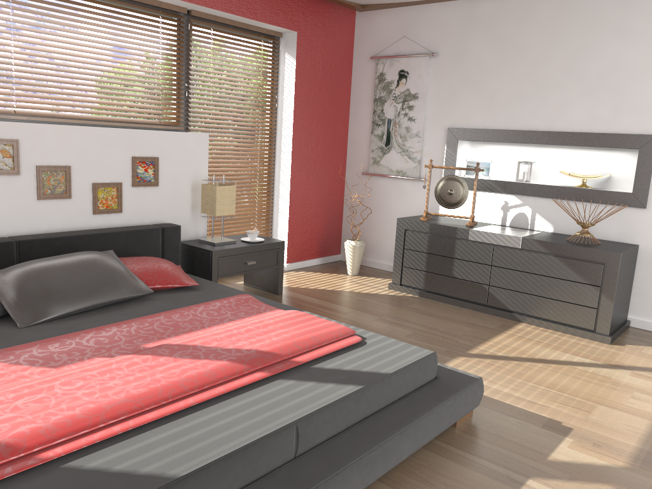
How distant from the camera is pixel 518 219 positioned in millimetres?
4577

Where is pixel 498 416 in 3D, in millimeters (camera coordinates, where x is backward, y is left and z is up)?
(-2594, -794, -791)

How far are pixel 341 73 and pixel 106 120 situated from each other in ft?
7.74

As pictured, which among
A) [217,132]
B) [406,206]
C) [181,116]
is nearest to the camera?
[181,116]

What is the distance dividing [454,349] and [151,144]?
2397mm

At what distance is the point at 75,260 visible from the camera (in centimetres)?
286

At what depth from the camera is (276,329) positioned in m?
2.52

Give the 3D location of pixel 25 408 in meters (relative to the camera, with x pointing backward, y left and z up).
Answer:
(-1.69, 0.90, -0.49)

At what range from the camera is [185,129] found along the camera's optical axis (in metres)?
4.38

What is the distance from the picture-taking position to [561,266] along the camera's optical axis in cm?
385

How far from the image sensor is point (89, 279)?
110 inches

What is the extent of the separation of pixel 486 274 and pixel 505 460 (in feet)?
6.97

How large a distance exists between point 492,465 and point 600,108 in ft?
9.79

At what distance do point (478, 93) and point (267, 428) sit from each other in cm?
374

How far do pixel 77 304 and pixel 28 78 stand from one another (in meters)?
1.60

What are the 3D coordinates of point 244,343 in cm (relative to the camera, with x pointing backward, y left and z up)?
(-233, 33, -41)

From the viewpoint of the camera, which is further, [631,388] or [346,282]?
[346,282]

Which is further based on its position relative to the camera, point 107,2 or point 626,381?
point 107,2

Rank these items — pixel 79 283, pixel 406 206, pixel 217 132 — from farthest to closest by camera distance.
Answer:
pixel 406 206 > pixel 217 132 > pixel 79 283

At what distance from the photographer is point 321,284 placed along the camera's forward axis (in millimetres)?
4773

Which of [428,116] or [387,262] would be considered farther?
[387,262]

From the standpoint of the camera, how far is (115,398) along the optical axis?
5.84 feet

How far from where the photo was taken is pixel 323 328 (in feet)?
8.41
